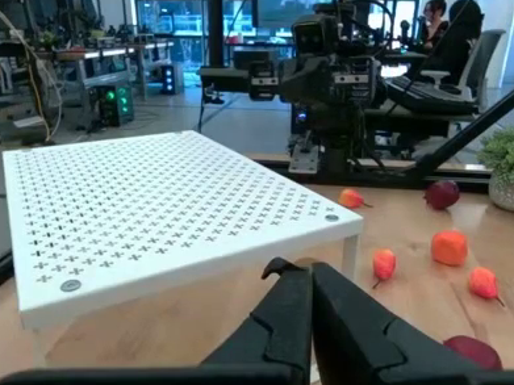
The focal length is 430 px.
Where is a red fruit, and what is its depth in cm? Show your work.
Pixel: (443, 191)
Edges: (428, 201), (458, 186)
Apparent span = √((458 - 428)² + (201 - 186)²) = 34 px
Physical span ≈ 5.1 cm
Depth = focal length · physical span / apparent span = 430 · 5.1 / 34 = 64.5 cm
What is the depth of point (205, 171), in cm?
39.3
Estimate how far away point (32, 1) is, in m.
4.308
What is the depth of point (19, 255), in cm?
24.5
